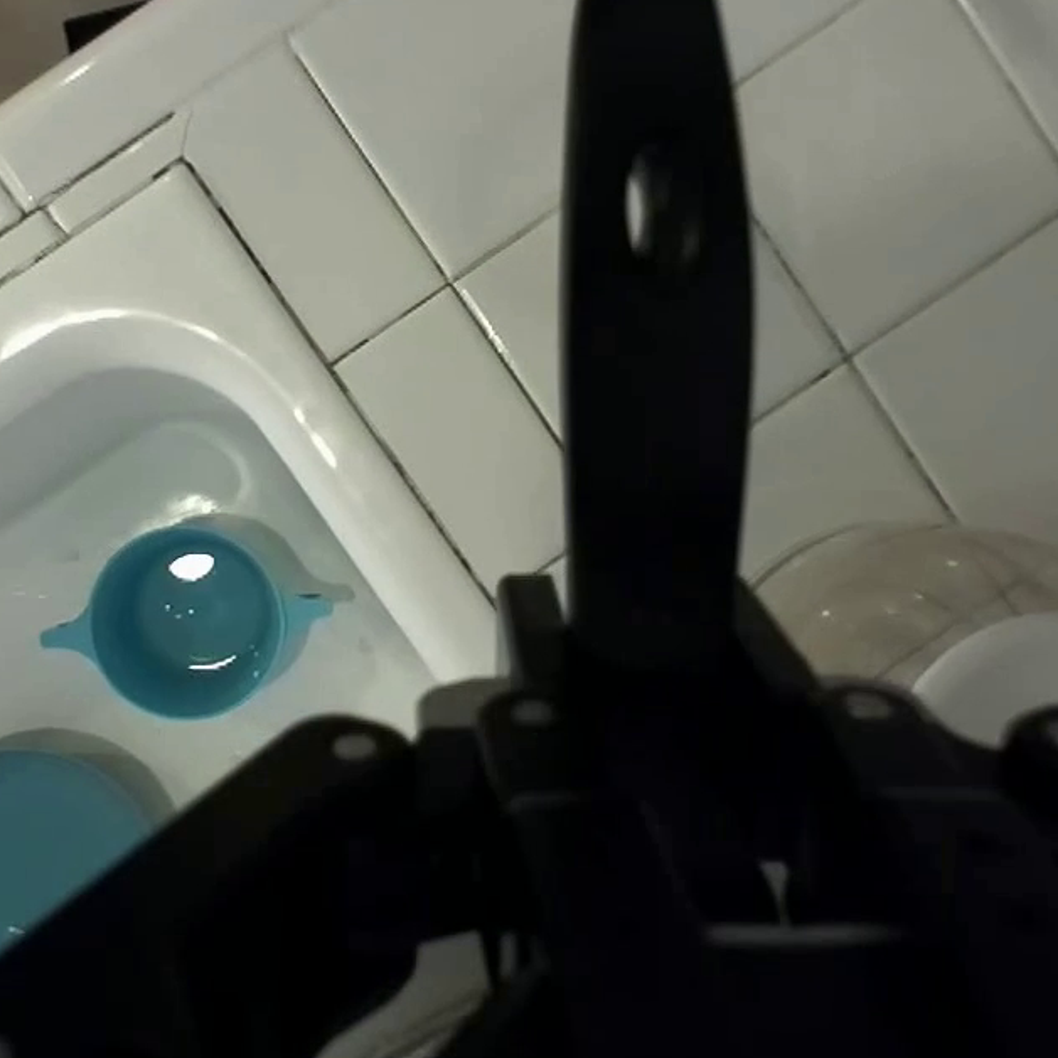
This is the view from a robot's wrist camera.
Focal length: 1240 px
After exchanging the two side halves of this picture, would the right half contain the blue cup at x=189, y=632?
Yes.
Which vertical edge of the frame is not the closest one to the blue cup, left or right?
Right.
